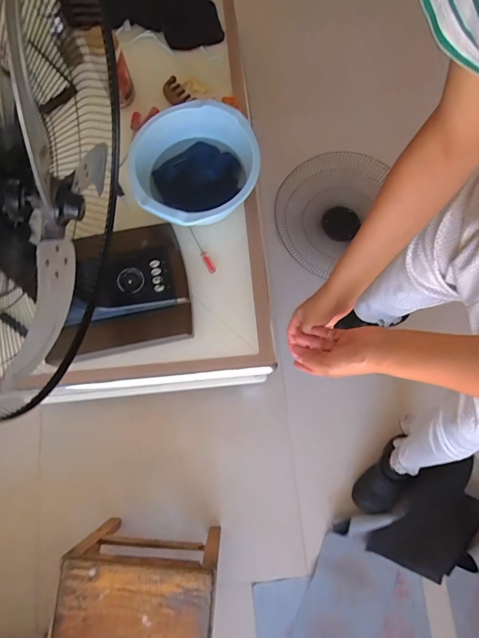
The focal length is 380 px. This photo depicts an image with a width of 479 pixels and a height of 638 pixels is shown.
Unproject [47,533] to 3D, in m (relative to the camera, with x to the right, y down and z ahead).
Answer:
(-0.575, 0.642, 1.122)

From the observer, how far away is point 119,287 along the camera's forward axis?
30.32 inches

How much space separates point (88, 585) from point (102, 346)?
0.540 metres

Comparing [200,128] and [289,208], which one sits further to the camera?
[289,208]

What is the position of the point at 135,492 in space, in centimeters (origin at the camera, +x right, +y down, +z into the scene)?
(-32.9, 55.0, 118.6)

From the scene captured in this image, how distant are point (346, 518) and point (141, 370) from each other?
0.782 metres

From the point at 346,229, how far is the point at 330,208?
107 mm

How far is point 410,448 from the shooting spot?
101.1 cm

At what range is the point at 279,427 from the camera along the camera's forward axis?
50.44 inches

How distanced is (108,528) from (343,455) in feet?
2.421

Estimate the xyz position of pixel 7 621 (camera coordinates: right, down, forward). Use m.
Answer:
(-0.676, 0.881, 1.092)

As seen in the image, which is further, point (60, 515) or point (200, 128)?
point (60, 515)

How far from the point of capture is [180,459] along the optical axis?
4.075ft

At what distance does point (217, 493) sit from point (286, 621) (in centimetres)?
39.5

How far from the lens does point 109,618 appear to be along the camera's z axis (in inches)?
32.00

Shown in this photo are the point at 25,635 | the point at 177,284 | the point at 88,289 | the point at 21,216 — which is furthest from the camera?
the point at 25,635

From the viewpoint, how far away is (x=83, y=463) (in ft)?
3.872

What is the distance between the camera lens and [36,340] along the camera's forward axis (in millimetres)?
443

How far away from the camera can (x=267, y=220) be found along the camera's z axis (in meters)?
1.332

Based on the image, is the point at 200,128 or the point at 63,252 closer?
the point at 63,252

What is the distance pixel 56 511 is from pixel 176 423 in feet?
1.419

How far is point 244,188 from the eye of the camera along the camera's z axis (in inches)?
29.88

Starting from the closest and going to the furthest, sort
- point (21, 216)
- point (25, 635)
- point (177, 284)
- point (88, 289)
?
point (21, 216) → point (88, 289) → point (177, 284) → point (25, 635)
